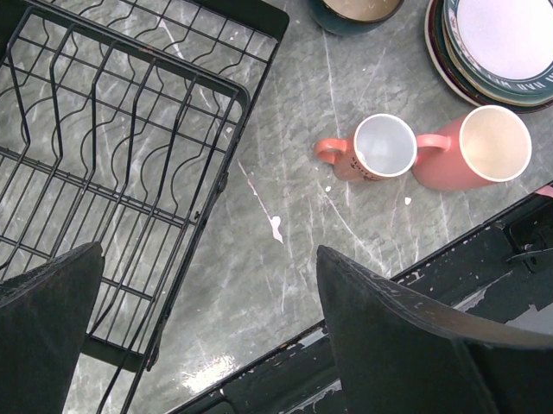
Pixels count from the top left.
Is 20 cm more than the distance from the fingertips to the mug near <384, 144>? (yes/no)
no
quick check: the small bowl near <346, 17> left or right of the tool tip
Hmm, right.
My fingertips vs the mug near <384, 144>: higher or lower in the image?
In the image, the fingertips appear lower than the mug near <384, 144>.
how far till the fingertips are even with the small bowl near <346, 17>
35.7 cm forward.
